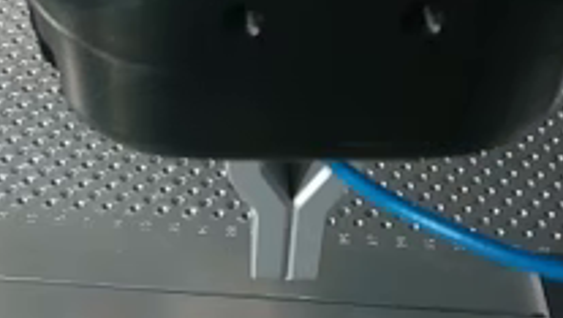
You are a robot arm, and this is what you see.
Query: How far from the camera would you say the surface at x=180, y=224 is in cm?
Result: Roughly 57.2 centimeters.
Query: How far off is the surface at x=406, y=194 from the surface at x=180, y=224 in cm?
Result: 16.8 centimeters or so.
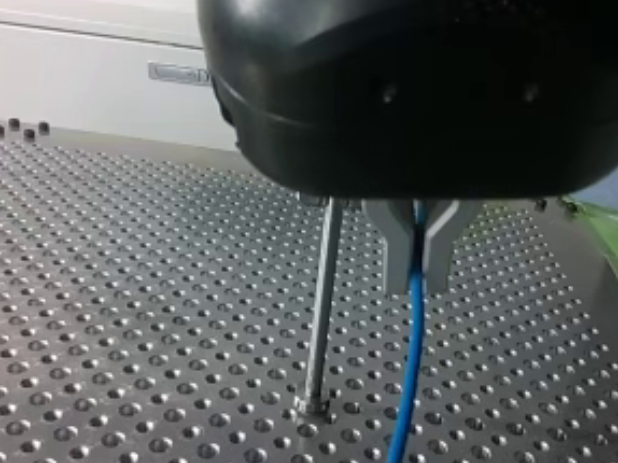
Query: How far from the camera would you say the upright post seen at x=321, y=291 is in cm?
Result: Roughly 28.5 centimeters.
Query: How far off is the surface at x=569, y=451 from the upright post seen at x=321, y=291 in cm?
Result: 13.9 centimeters or so.
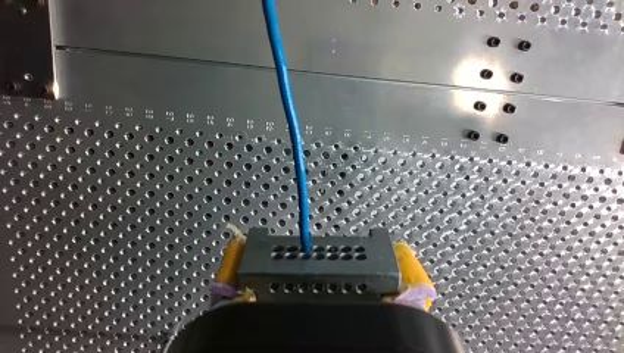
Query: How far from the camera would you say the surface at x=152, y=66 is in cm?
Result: Roughly 42.9 centimeters.
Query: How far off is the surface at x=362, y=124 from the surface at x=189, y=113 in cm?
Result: 17.4 centimeters or so.
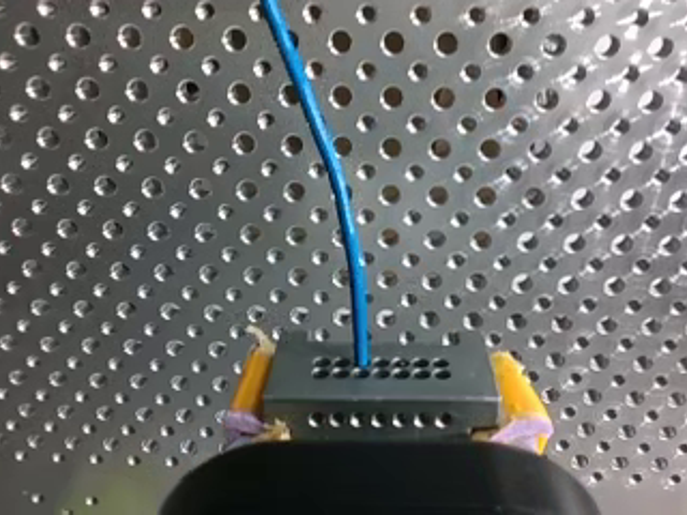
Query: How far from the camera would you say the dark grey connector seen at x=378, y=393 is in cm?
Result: Roughly 11.7 centimeters.
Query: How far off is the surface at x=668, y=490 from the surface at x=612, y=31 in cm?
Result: 23.3 centimeters or so.
